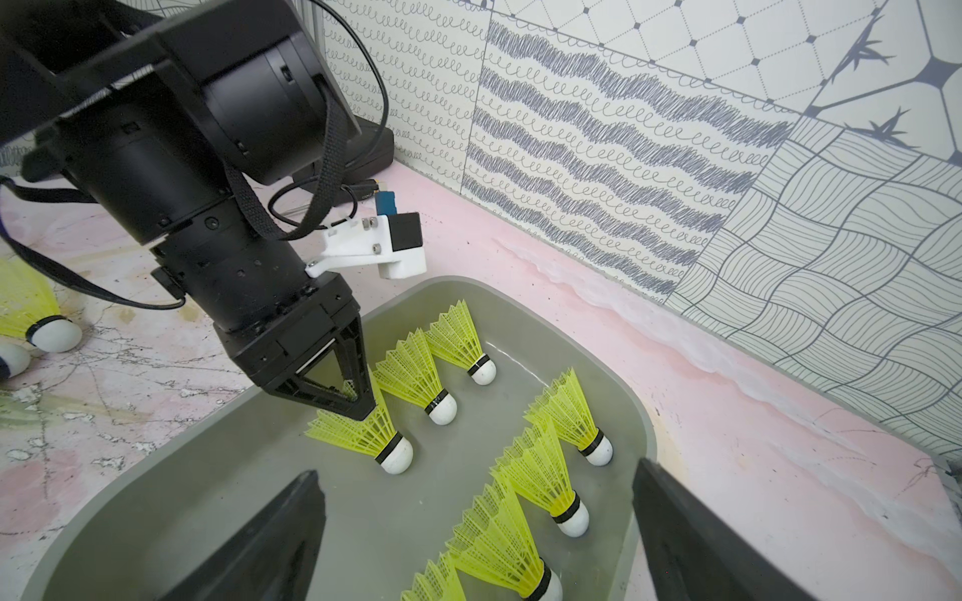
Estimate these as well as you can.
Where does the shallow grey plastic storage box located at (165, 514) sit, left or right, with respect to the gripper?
Left.
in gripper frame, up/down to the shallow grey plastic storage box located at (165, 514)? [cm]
Down 12.2 cm.
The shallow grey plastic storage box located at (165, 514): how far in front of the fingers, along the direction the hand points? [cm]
6.7 cm.
